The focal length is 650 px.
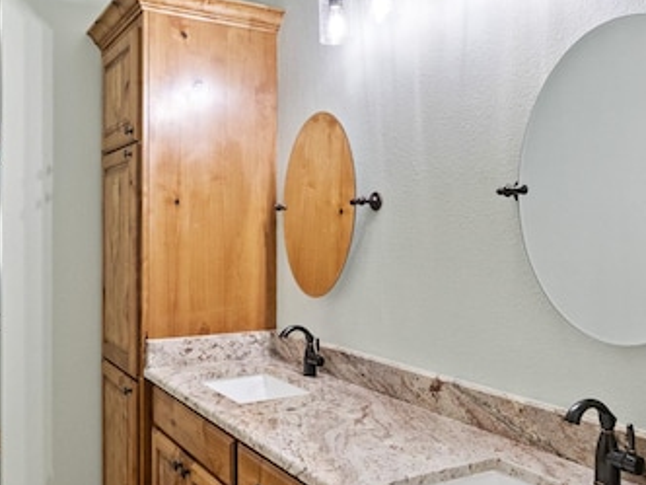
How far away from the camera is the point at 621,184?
141cm

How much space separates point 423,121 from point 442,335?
0.61 metres

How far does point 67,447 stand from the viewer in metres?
2.82

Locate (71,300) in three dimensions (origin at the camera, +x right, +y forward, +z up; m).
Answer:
(-1.15, 2.85, -0.26)

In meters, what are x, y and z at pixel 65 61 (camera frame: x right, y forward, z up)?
(-1.17, 2.83, 0.82)

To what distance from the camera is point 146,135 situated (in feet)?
7.73

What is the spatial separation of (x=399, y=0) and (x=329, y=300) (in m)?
1.01

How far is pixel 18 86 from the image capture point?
272 centimetres

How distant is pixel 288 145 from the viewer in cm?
254

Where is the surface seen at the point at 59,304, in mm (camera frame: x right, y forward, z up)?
(-1190, 2824, -280)

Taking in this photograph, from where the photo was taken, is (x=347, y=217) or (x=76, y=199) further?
(x=76, y=199)

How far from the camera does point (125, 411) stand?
2.55 meters

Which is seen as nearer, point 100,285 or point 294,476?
point 294,476

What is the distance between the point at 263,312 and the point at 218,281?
0.77ft

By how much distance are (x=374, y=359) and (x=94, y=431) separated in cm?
154

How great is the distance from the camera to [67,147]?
2838 mm

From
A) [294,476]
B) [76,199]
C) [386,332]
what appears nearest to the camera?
[294,476]

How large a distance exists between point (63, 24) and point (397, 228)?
6.15ft

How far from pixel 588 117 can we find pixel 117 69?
1916mm

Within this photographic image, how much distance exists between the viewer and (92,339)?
9.47 ft

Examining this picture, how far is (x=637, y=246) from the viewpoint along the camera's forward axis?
4.50 ft

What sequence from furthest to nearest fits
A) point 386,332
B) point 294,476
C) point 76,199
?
point 76,199
point 386,332
point 294,476

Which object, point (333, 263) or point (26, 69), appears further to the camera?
point (26, 69)
